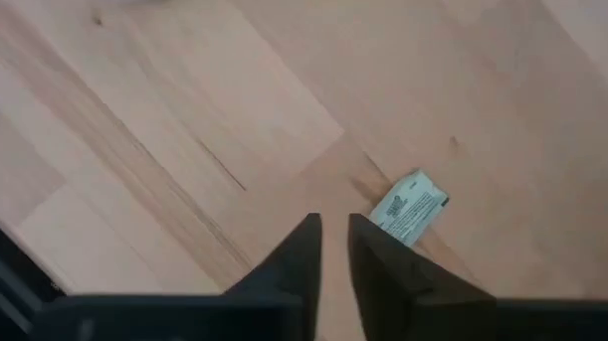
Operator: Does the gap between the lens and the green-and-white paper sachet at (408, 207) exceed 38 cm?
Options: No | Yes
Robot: No
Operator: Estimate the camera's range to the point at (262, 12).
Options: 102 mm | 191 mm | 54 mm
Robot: 191 mm
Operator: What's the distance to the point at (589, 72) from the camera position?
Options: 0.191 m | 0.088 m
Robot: 0.191 m
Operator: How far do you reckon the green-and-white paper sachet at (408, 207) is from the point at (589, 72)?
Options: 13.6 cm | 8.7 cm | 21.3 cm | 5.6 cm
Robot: 13.6 cm
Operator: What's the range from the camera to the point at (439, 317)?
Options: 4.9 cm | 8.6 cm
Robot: 4.9 cm
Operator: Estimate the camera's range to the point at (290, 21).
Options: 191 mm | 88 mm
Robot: 191 mm
